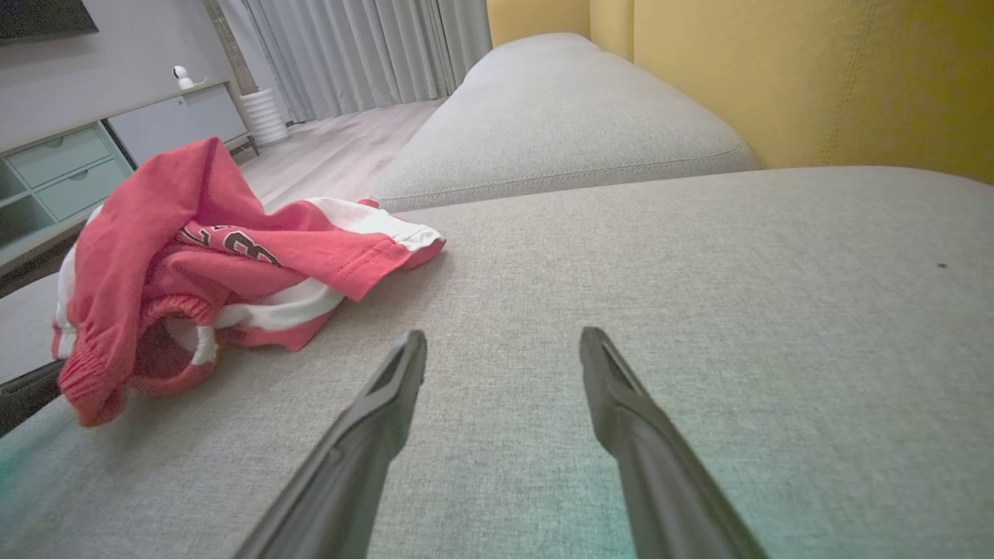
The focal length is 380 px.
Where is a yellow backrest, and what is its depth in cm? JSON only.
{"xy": [776, 77], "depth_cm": 46.5}
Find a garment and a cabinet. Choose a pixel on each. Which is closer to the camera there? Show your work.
Garment: at (210, 264), depth ≈ 18.2 cm
Cabinet: at (71, 171), depth ≈ 153.8 cm
Depths: 18.2 < 153.8
Closer to the camera: garment
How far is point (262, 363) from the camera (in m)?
0.20
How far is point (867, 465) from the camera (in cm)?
11.9
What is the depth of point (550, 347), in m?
0.18
